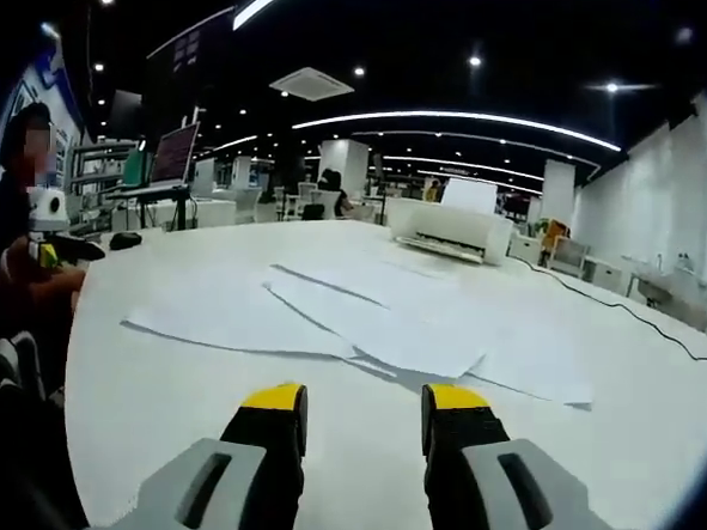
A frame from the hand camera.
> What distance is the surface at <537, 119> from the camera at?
Approx. 2741 mm.
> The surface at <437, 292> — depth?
Approx. 395 mm.
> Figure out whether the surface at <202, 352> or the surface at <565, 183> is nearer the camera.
The surface at <202, 352>.
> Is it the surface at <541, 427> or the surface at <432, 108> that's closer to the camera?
The surface at <541, 427>.
